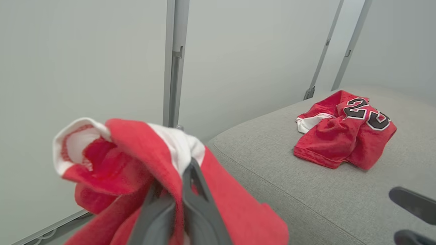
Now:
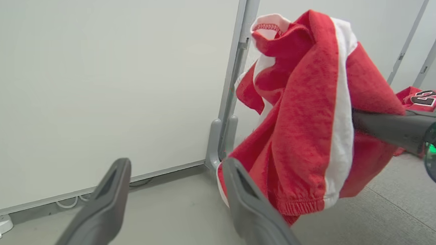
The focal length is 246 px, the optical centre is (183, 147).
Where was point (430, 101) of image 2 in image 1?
[361, 113]
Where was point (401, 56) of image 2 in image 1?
[327, 41]
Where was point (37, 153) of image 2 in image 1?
out of view
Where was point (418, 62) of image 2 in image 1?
[343, 46]
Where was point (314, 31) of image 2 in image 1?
moved
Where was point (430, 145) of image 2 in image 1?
moved
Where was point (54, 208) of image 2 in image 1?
out of view
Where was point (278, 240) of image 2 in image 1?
on the gripper
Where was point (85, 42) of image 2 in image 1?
out of view
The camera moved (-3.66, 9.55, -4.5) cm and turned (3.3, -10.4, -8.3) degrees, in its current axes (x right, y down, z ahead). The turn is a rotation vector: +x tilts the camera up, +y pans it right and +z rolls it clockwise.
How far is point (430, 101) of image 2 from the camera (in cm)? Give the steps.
Same point in image 1: (361, 113)
Lens distortion: too large to triangulate
Estimated depth ≈ 41.7 cm
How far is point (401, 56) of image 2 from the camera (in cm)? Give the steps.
Same point in image 1: (327, 41)
Lens distortion: too large to triangulate
Estimated depth ≈ 121.4 cm
